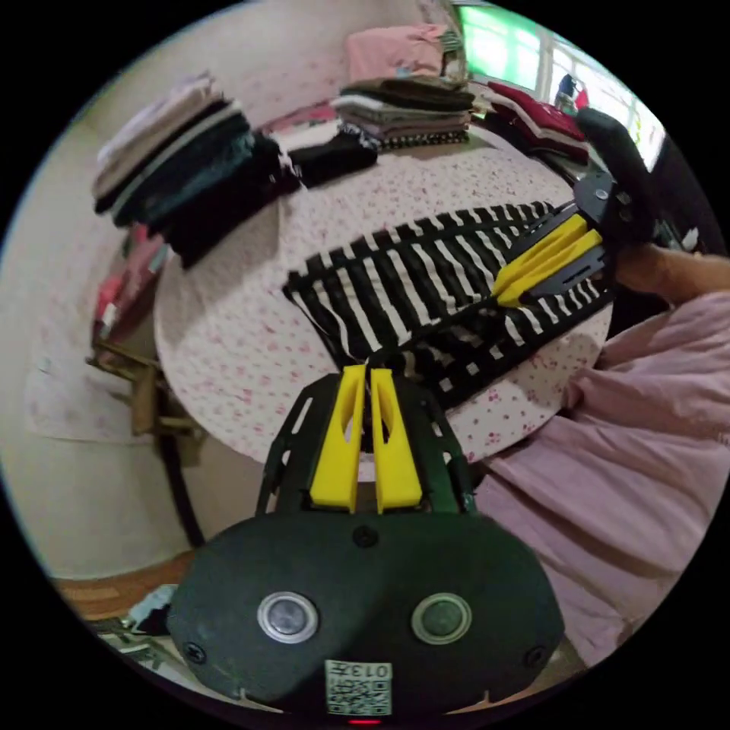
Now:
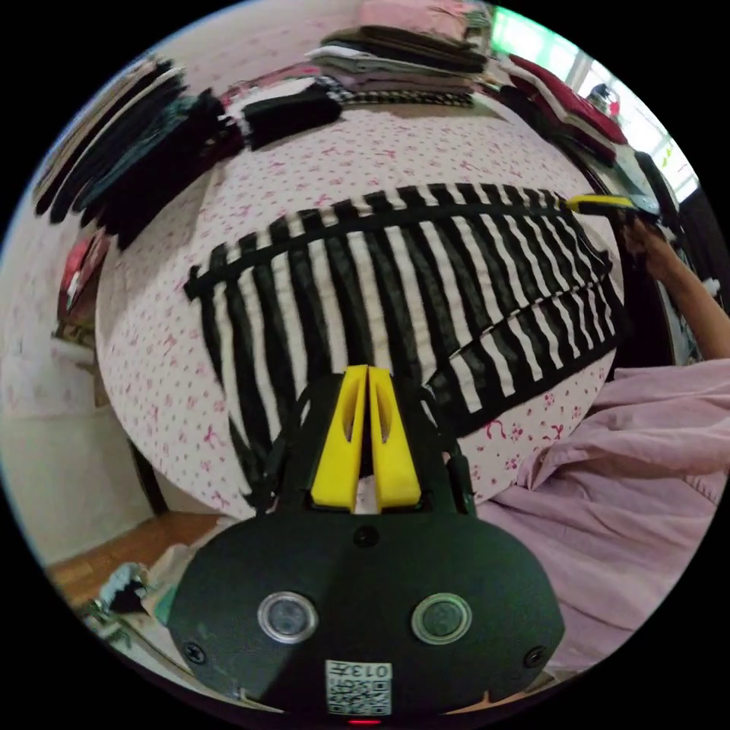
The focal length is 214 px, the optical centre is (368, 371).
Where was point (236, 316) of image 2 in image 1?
[340, 303]
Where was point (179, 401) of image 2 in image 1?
[279, 378]
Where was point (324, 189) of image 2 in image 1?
[384, 218]
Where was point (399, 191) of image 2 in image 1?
[437, 217]
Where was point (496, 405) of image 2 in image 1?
[532, 344]
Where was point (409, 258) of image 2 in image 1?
[456, 259]
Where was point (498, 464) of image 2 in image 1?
[545, 391]
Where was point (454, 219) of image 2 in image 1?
[477, 233]
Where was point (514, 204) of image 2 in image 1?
[515, 219]
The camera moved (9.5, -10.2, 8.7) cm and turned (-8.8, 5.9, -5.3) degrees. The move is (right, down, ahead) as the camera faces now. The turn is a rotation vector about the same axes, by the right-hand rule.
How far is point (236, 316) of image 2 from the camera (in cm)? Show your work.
In image 1: (340, 303)
Lens distortion: too large to triangulate
Estimated depth ≈ 22.8 cm
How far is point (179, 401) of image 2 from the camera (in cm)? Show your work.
In image 1: (279, 378)
Lens distortion: too large to triangulate
Estimated depth ≈ 24.2 cm
